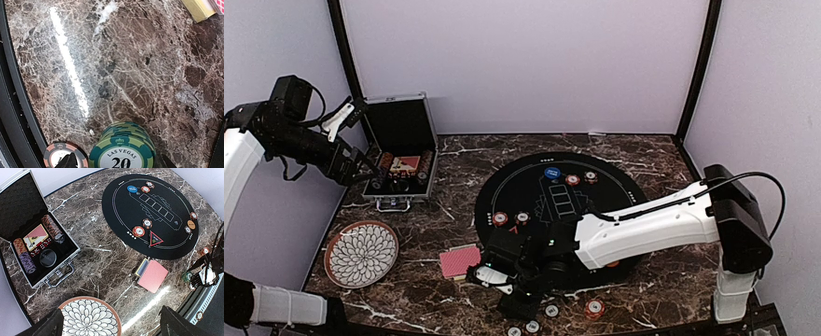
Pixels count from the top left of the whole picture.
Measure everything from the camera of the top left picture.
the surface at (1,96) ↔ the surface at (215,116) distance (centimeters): 18
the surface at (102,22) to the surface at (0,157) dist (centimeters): 16
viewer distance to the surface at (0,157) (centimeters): 13
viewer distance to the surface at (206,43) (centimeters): 11
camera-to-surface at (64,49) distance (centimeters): 12
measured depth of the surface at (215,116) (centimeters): 12
